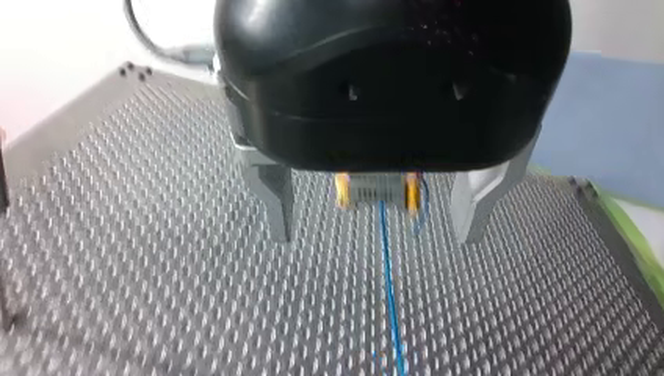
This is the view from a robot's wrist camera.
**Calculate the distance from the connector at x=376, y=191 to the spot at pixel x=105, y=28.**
95.8 centimetres

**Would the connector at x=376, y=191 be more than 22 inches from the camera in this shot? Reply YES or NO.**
NO

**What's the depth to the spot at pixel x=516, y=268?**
58.7 centimetres

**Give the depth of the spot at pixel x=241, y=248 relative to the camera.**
49.3 centimetres

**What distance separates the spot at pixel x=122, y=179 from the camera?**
53.9 centimetres

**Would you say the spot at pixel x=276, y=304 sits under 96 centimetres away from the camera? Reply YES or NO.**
YES

